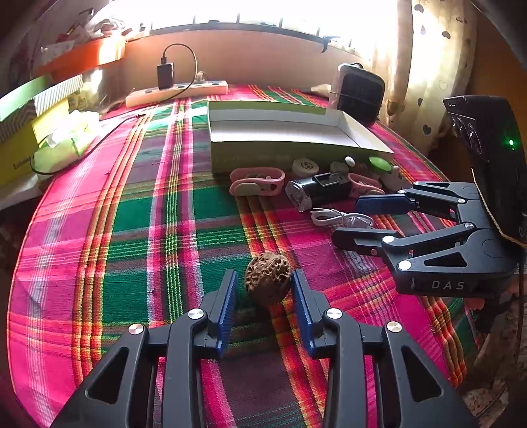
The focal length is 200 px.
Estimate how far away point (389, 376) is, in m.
0.043
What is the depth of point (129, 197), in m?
0.163
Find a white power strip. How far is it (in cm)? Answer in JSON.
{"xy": [149, 95], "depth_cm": 34.9}
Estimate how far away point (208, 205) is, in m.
0.169
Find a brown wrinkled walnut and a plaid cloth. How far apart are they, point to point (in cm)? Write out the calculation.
Brown wrinkled walnut: pixel (267, 274), depth ≈ 10.4 cm
Plaid cloth: pixel (128, 238), depth ≈ 13.5 cm
Gap in the image plane ≈ 11.0 cm
Depth gap = 13.5 − 10.4 = 3.1 cm
Straight-line distance = √(gap in the image plane² + depth gap²) = √(11.0² + 3.1²) = 11.4 cm
